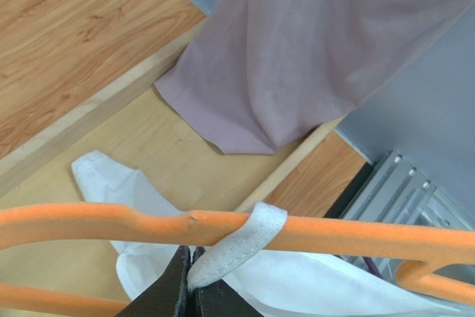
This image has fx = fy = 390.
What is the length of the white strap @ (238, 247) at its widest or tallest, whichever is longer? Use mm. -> 31 mm
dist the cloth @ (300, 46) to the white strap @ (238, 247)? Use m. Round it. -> 0.38 m
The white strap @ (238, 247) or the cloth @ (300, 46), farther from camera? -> the cloth
